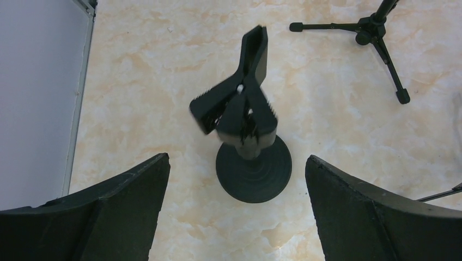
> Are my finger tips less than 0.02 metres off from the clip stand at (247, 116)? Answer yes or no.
no
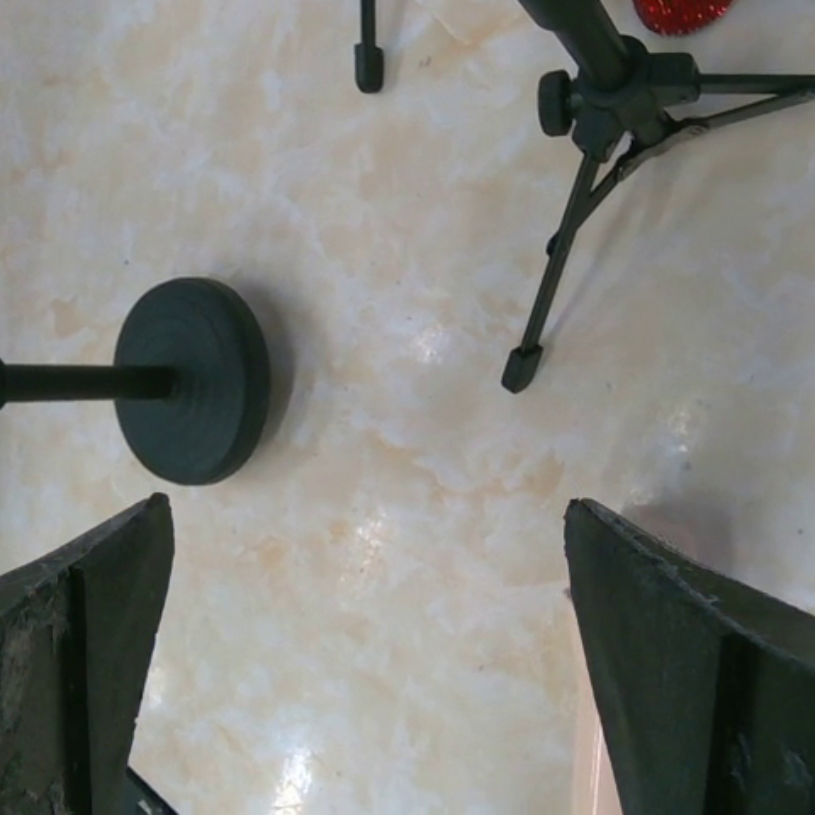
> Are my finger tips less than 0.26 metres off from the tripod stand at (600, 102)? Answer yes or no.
yes
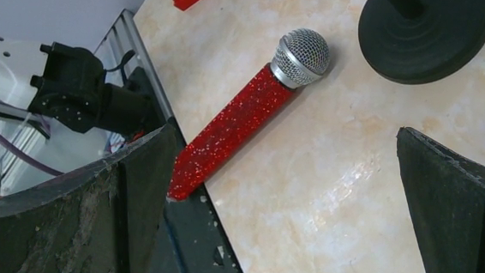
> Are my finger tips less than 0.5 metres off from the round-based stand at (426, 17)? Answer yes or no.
yes
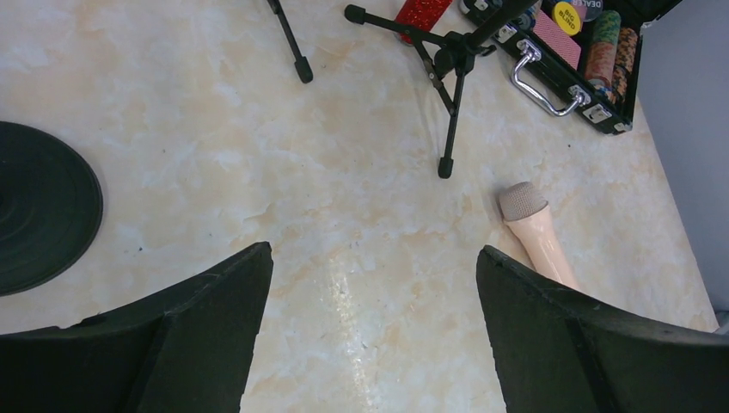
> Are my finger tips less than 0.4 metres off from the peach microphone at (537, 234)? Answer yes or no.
yes
